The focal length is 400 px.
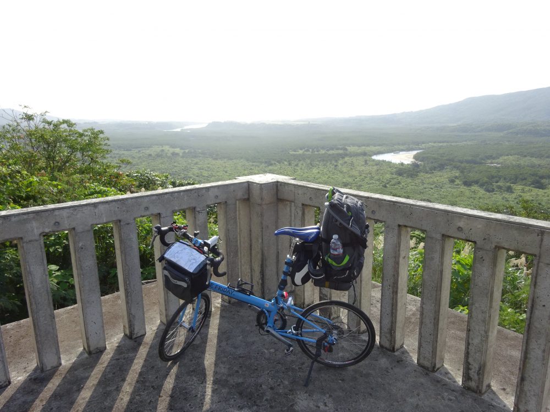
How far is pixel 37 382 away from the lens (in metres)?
3.43

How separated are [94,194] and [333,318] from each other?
592 cm

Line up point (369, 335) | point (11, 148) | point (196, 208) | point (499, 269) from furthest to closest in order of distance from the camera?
point (11, 148), point (196, 208), point (369, 335), point (499, 269)

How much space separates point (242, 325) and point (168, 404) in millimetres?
1347

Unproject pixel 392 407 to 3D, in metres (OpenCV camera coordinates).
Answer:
(0.91, 1.57, 3.13)

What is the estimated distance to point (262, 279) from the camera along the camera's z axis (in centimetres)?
488

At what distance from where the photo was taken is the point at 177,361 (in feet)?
12.2

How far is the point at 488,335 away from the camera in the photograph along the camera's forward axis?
3.13 metres

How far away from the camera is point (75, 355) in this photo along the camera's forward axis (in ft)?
12.5

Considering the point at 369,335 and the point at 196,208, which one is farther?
the point at 196,208

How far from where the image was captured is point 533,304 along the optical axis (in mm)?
2791

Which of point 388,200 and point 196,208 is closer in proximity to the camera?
point 388,200

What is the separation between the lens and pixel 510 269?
773cm

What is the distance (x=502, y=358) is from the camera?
381cm

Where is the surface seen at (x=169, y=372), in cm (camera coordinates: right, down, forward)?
(-93, 147, 355)

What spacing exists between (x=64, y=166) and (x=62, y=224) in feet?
45.7

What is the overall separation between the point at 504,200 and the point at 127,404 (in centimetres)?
6723

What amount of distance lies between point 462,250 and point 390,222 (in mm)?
5282

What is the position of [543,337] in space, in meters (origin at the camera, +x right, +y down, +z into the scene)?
(1.84, 0.91, 2.77)

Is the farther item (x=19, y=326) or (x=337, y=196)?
(x=19, y=326)

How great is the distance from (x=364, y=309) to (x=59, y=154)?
628 inches

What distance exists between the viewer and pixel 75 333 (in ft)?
13.9

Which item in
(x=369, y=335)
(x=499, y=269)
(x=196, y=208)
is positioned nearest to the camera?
(x=499, y=269)
